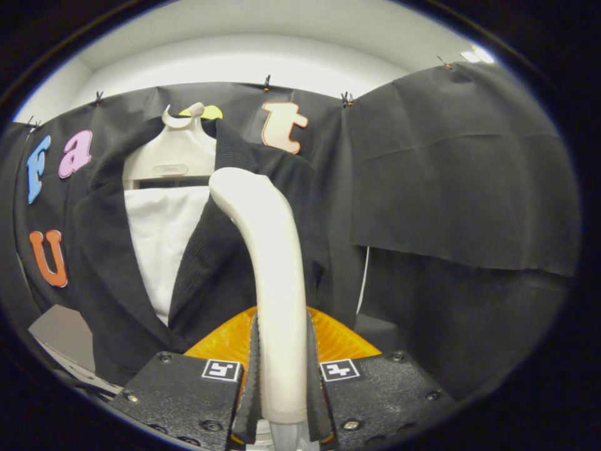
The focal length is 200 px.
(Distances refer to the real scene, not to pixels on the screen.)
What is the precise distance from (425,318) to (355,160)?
0.748m

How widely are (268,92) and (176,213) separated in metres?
0.795

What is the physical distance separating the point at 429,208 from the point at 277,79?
86.1cm

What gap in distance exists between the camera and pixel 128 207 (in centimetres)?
16.6

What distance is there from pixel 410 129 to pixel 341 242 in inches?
21.66

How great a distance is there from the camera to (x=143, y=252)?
0.172 metres

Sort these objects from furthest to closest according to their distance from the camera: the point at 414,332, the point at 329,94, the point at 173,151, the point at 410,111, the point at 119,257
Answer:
the point at 329,94
the point at 414,332
the point at 410,111
the point at 173,151
the point at 119,257

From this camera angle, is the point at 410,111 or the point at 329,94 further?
the point at 329,94

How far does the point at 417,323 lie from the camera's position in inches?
22.77

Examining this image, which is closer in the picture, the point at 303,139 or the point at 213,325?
the point at 213,325

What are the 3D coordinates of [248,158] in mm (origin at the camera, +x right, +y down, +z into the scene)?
(-60, -90, 217)

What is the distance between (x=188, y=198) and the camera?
0.193m

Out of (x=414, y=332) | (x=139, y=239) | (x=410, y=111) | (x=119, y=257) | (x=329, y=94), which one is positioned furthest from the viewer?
(x=329, y=94)

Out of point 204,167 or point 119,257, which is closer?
point 119,257

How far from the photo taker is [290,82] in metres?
0.698

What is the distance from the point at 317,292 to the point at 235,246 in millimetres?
126

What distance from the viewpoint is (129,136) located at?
0.164m

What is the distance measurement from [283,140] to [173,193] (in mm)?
630

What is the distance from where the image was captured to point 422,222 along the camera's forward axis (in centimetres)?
50.0

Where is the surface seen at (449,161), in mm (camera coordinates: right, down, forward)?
(403, -195, 401)

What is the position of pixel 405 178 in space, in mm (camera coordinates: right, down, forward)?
(326, -167, 547)

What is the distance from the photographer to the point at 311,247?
9.52 inches

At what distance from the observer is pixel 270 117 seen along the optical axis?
0.678m
